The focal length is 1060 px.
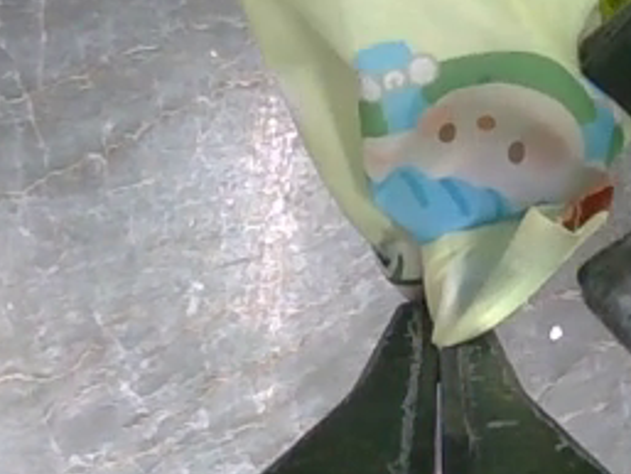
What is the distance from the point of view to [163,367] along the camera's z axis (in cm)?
33.0

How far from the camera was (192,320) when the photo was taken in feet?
1.094

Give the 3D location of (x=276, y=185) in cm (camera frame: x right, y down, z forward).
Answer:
(-1.1, -1.7, 34.3)

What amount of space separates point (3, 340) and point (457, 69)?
0.211 m

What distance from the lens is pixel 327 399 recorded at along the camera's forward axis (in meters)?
0.371

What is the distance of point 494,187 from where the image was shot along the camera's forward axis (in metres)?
0.125

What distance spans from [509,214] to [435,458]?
4.0cm

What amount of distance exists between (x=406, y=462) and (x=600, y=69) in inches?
2.25

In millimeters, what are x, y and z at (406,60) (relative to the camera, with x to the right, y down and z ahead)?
(10, -20, 117)

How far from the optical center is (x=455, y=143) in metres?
0.124

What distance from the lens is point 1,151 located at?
29.0 cm

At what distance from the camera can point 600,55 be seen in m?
0.121

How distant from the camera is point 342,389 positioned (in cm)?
37.4

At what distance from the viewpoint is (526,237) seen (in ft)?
0.407

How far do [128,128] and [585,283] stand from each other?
0.752ft

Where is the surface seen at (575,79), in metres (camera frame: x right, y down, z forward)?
(0.031, -0.018, 0.121)

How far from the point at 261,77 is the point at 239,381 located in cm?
9.7
